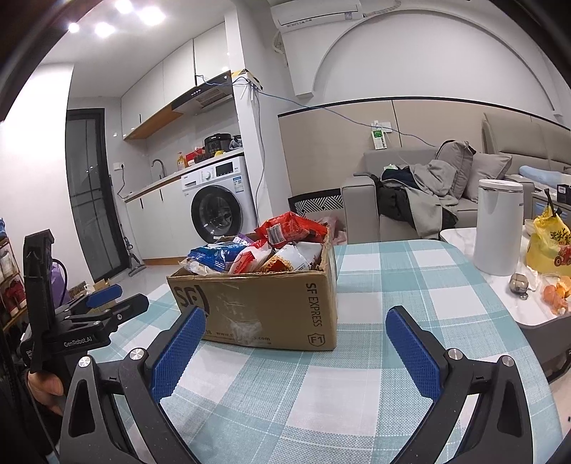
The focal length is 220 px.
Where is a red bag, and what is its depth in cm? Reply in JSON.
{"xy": [288, 227], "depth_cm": 27.7}
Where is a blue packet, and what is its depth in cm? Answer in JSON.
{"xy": [218, 256], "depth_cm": 27.6}
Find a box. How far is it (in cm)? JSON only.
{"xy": [276, 309], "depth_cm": 23.4}
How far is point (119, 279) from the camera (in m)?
2.129
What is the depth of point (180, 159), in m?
2.264
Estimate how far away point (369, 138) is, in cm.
177.3
